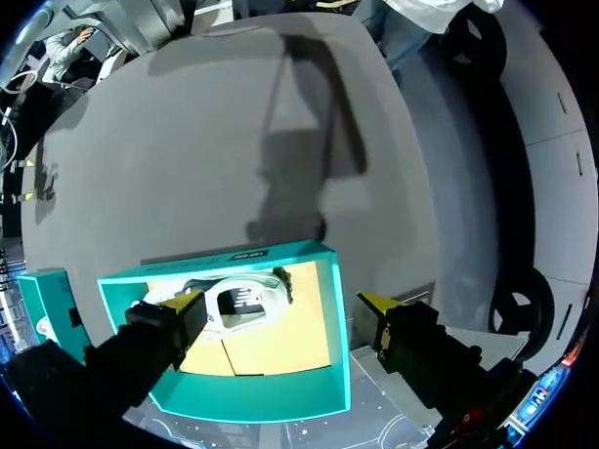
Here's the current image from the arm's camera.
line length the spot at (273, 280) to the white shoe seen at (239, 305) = 3.3 inches.
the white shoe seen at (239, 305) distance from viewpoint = 12.1 inches.
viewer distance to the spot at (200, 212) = 13.9 inches.
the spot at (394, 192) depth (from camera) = 15.1 inches.
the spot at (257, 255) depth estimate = 11.2 inches.
